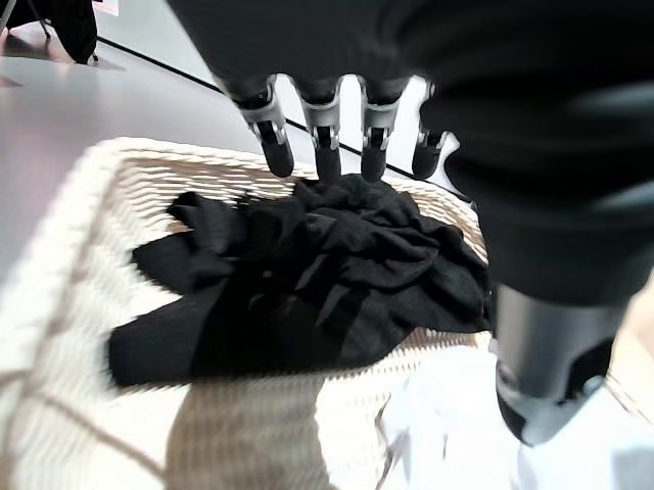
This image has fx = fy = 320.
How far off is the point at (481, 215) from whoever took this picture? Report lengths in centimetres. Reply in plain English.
That's 6.4 cm.

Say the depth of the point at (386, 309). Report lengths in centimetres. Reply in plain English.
Somewhere near 24.9 cm.

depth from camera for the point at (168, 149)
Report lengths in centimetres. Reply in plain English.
Roughly 24.3 cm from the viewpoint.

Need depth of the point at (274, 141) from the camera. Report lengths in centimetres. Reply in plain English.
Looks like 14.7 cm.

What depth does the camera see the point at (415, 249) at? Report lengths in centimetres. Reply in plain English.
Somewhere near 27.4 cm.

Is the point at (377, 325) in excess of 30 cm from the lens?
no

